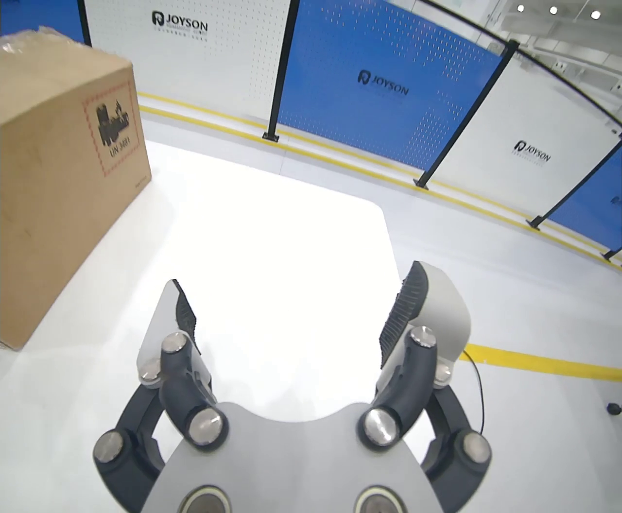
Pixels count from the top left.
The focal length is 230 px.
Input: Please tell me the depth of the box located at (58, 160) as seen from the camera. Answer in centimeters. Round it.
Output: 20cm
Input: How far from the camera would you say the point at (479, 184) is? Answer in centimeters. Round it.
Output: 224cm
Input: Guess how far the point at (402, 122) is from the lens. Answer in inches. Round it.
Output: 75in
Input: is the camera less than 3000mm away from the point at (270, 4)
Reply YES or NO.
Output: YES
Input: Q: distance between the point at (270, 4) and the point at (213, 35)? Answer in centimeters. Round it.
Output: 45cm
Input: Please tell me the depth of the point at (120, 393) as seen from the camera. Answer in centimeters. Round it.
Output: 21cm
